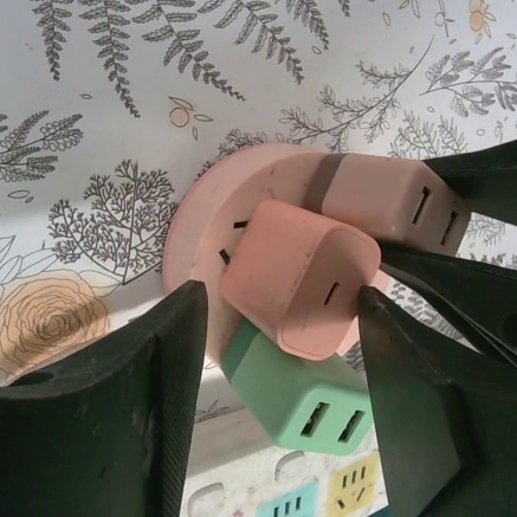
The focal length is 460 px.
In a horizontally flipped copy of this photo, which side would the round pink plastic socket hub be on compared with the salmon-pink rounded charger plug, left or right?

right

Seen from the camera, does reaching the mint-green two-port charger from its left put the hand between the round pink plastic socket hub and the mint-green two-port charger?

yes

